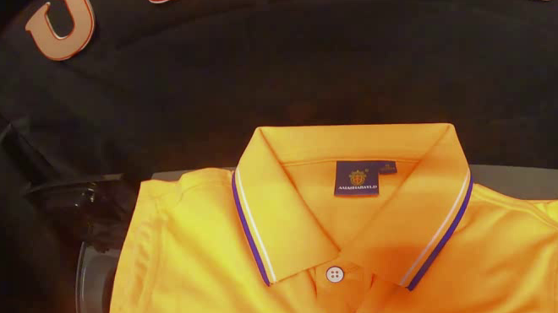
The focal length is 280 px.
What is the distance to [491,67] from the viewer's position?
0.403 metres

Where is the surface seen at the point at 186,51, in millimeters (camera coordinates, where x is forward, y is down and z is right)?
(509, -253, -196)

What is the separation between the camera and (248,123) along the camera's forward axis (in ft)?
2.175

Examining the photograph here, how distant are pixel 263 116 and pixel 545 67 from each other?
642 mm

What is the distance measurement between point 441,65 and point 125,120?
76.6 cm

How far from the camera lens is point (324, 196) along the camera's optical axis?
224mm

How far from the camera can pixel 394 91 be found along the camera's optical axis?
521 millimetres

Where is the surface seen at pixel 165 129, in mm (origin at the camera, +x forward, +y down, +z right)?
(709, -97, -308)

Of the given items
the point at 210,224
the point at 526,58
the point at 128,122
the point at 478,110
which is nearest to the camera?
the point at 210,224

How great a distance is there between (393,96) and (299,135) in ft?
1.204

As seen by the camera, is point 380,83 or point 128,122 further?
point 128,122

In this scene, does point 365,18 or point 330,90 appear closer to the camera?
point 365,18

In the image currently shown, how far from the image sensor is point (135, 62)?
530 millimetres

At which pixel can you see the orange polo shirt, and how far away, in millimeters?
(195, 308), 169 millimeters

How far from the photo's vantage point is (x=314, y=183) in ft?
0.768

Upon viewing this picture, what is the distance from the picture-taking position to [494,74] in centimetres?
41.3

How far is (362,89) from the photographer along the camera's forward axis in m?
0.534

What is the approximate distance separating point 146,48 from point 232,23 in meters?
0.199
